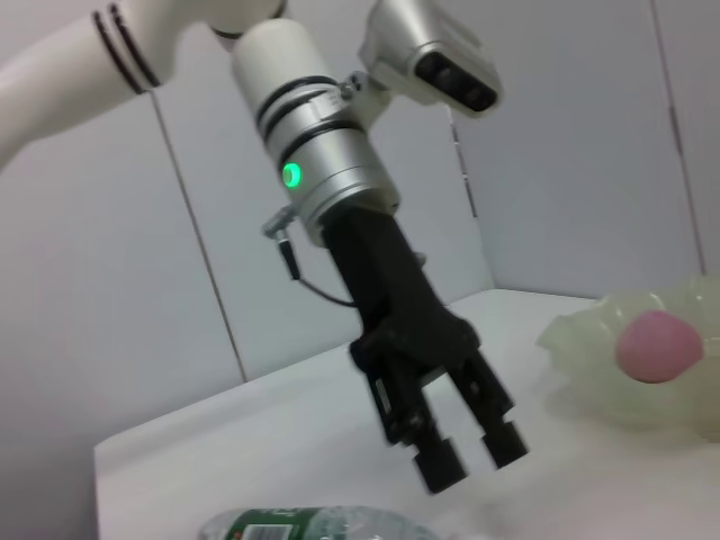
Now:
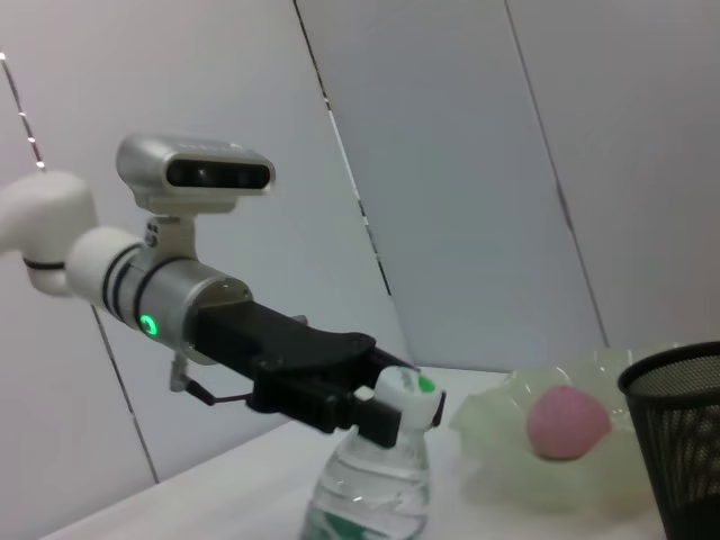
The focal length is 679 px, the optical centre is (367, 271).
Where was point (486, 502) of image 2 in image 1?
[570, 417]
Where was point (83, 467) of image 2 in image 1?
[181, 360]
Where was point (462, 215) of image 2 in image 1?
[560, 135]
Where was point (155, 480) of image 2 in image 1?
[243, 378]
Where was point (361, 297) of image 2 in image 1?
[446, 217]
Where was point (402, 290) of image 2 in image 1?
[488, 212]
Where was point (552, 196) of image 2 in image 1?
[662, 116]
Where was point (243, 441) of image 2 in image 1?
[326, 348]
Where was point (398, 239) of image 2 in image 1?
[489, 158]
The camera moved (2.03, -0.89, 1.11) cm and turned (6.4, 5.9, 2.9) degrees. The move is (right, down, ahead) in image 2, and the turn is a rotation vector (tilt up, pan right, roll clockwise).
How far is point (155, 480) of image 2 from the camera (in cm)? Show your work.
Match in image 1: (243, 378)
Lens distortion: small
With the camera's turn undone = (243, 378) rotated by (-6.4, -5.9, -2.9) degrees = (173, 470)
Shift in x = 173 - 155 = 18 px
Pixels from centre = 173 - 367 = -194 px
Depth = (focal length · move right - pixels from centre · move ahead) / shift = (679 · 2.03 - (-194) · 1.11) / 18 = (1378.37 - (-215.34)) / 18 = 1593.71 / 18 = 88.5 cm
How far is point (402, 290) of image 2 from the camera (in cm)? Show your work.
Match in image 1: (488, 212)
Lens distortion: small
With the camera's turn undone = (488, 212) rotated by (-6.4, -5.9, -2.9) degrees = (415, 284)
Shift in x = 415 - 402 = 13 px
Pixels from centre = 415 - 367 = 48 px
Depth = (focal length · move right - pixels from centre · move ahead) / shift = (679 · 2.03 - 48 · 1.11) / 13 = (1378.37 - 53.28) / 13 = 1325.09 / 13 = 101.9 cm
